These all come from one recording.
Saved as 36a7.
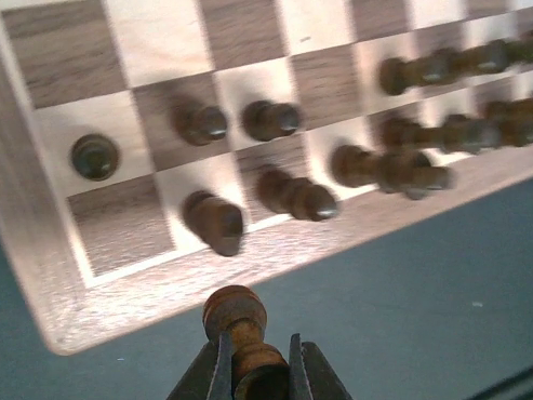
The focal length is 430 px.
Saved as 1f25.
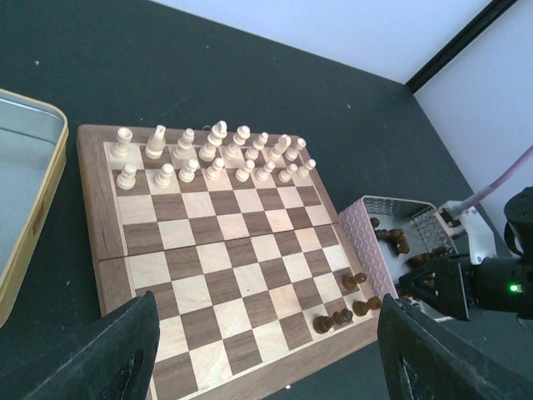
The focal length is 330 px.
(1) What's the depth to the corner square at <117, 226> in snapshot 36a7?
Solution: 14.9 cm
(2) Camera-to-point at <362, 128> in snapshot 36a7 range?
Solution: 18.3 cm
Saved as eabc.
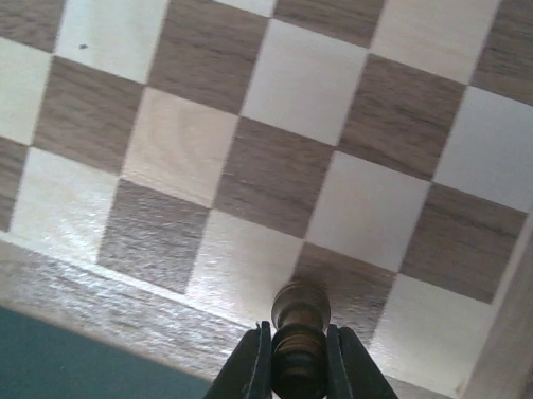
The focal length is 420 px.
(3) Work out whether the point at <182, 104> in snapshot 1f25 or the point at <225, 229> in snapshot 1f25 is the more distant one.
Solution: the point at <182, 104> in snapshot 1f25
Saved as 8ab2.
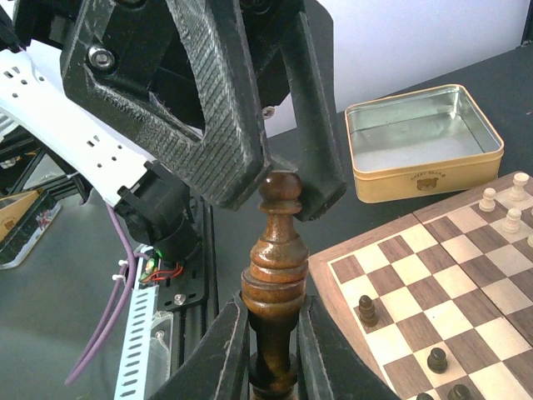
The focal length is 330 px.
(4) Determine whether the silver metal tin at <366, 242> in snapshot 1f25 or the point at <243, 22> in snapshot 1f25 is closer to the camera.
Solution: the silver metal tin at <366, 242> in snapshot 1f25
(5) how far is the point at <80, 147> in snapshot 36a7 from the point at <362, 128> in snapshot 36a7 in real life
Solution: 11.2 cm
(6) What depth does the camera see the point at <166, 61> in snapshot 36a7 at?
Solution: 14.7 cm
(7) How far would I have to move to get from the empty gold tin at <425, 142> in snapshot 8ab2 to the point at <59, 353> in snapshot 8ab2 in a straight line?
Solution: 62.3 cm
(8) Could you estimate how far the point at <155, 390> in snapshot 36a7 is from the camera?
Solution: 18.8 cm
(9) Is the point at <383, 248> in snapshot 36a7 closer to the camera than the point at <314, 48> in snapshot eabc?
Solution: nope
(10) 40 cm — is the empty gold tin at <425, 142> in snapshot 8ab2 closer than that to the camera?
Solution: nope
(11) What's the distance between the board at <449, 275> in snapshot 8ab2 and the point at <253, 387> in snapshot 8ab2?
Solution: 31.1 cm
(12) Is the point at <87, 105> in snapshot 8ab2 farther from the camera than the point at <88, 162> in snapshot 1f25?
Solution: nope
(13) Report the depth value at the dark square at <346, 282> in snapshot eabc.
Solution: 12.8 cm
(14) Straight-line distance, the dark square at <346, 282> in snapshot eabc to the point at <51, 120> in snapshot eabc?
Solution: 10.5 cm
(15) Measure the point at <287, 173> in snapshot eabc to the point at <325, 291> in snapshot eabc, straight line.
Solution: 3.9 cm
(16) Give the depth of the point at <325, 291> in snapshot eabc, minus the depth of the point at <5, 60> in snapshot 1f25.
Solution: -21.0 cm
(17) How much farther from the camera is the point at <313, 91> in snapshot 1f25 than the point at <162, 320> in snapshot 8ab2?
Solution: 19.4 cm
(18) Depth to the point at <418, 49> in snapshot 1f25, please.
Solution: 81.9 cm
